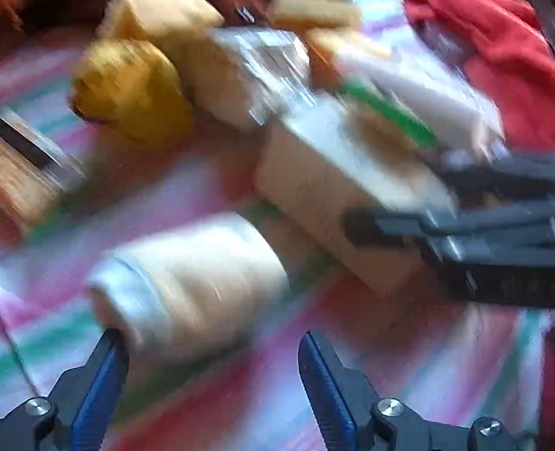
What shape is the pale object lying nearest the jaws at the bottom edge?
It is roughly a cylinder.
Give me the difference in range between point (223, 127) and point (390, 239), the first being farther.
83mm
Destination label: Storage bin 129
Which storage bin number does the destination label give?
The label gives storage bin 129.
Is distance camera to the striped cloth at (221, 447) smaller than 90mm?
No
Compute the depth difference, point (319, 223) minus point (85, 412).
121mm
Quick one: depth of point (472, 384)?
175mm
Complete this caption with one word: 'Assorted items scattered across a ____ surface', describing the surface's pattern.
striped
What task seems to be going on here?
picking up small objects
